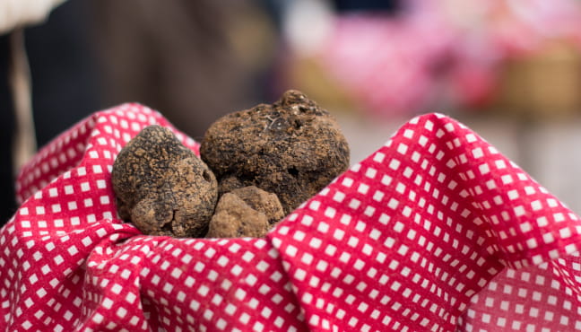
For a 60 millimeters opening, is the large black truffle seen at (277, 149) narrow enough? True or false? False
